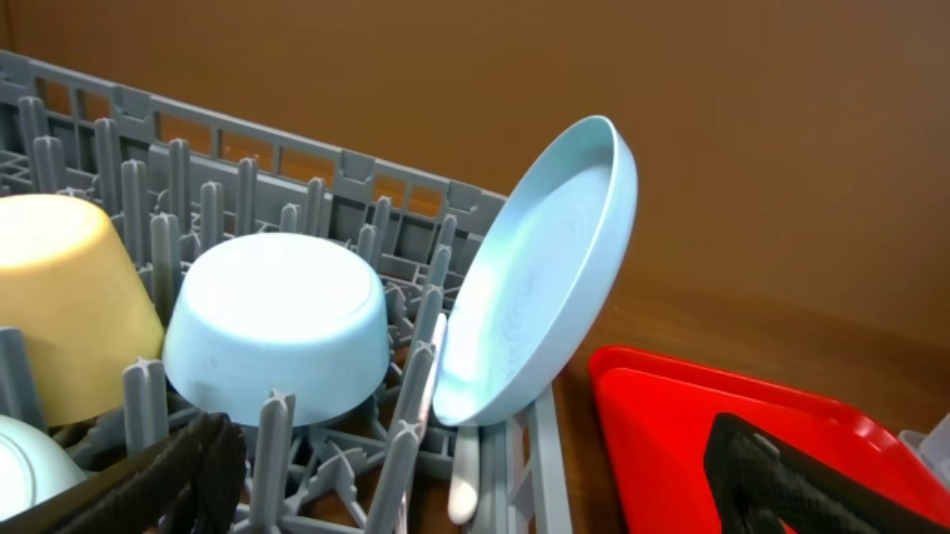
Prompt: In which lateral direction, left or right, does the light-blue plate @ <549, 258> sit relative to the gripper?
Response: right

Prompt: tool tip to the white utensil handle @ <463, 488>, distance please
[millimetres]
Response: 170 millimetres

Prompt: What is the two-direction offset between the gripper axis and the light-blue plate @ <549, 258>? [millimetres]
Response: 42 millimetres to the right and 42 millimetres down

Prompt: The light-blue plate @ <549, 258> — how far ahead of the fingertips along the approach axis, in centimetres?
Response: 17.6 centimetres

